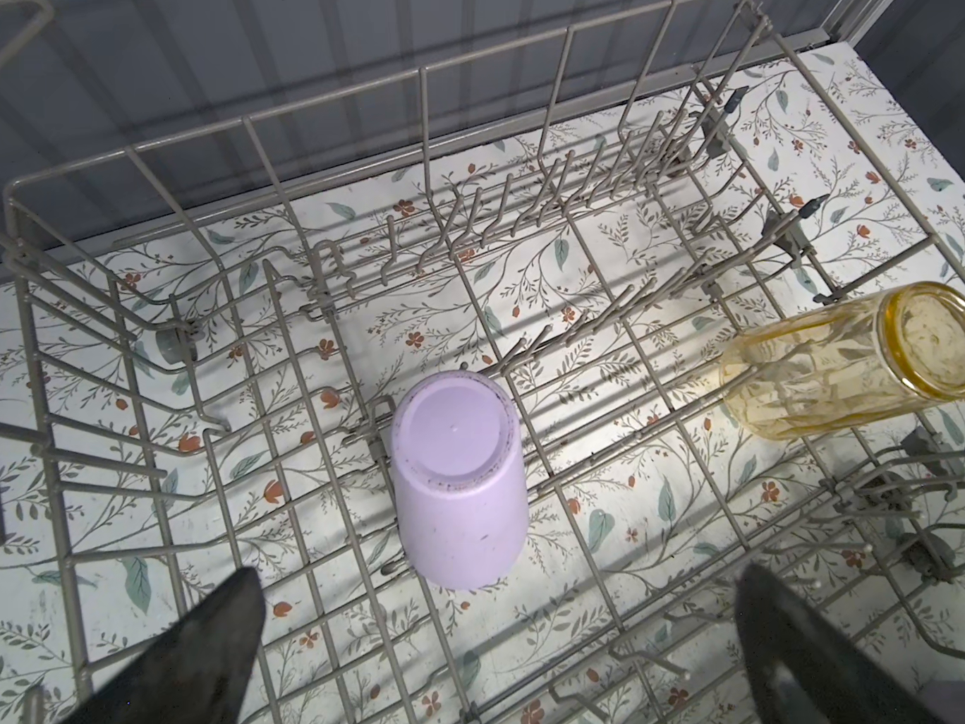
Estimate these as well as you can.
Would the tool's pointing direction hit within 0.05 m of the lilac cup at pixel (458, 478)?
Nope
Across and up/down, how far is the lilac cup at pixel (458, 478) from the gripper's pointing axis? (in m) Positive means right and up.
-0.017, -0.062
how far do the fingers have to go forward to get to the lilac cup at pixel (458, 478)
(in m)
0.092
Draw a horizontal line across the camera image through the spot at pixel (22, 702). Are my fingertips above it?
Yep
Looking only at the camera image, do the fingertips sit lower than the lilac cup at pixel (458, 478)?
Yep
